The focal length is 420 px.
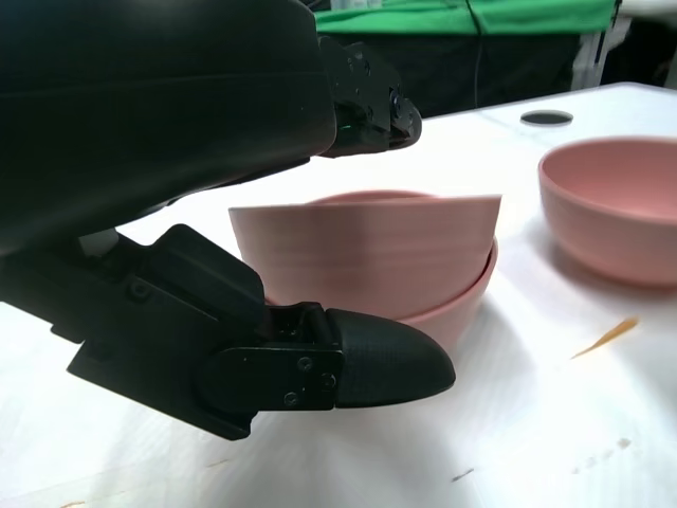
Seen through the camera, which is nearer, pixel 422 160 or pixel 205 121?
pixel 205 121

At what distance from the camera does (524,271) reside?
0.260 m

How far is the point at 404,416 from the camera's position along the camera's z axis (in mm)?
183

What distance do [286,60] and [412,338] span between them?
0.072 metres

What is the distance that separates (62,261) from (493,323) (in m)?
0.203

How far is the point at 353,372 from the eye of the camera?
0.323 ft

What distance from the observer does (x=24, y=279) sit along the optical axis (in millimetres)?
71

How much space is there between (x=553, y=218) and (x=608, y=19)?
3.015 ft

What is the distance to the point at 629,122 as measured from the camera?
0.465 metres

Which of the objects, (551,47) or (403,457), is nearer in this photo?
(403,457)

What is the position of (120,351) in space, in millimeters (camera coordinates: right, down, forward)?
(-43, 19, 81)

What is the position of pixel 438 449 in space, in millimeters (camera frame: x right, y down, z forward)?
(38, 79, 168)

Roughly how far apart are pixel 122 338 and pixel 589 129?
51.6 centimetres

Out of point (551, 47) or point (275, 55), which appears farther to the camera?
point (551, 47)

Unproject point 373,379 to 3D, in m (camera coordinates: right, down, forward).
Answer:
(0.007, 0.030, 0.100)

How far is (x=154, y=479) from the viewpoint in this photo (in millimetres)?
170

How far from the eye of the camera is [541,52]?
2.943ft

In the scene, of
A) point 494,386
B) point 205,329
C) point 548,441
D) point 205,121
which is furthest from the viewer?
point 494,386

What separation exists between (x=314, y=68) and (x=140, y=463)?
177 mm

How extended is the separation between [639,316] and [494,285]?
0.243ft

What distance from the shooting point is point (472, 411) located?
0.595 feet

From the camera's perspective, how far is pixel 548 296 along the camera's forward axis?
0.781ft

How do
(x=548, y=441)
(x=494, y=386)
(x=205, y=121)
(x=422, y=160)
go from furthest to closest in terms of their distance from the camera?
(x=422, y=160) > (x=494, y=386) > (x=548, y=441) > (x=205, y=121)
